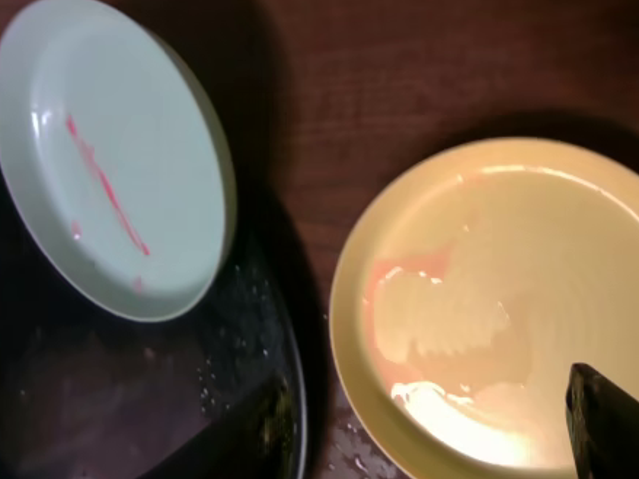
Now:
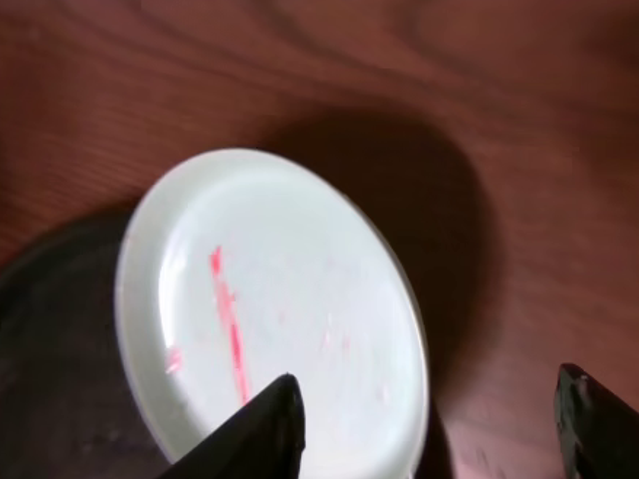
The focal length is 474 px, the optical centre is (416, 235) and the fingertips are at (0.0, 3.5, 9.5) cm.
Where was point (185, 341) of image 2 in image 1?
[74, 199]
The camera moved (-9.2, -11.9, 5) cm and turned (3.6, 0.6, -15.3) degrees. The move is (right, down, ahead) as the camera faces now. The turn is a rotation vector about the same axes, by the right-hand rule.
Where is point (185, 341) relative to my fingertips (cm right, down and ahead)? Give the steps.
Same point in image 1: (74, 199)
Lens distortion: small
Corrected for the turn = (74, 199) rotated by (-3.6, -0.6, 15.3) degrees = (87, 139)
Shift in y = 139 - 341 = -202 px
Pixels from centre = 139 - 235 = -96 px
Depth = (focal length * move down - pixels from centre * move ahead) / shift = (474 * (-11.9) - (-96) * 5) / (-202) = (-5640.6 - (-480)) / (-202) = -5160.6 / (-202) = 25.5 cm
Right of the camera = (x - centre x) * depth / focal length = (185 - 416) * 25.5 / 474 = -12.4 cm
Down from the camera = (y - centre y) * depth / focal length = (341 - 235) * 25.5 / 474 = 5.7 cm
From the fingertips = (right, down, depth) - fingertips = (-12.4, 5.7, 25.5) - (0.0, 3.5, 9.5) = (-12.4, 2.2, 16.0) cm
If I closed now, would that point be between the fingertips? no
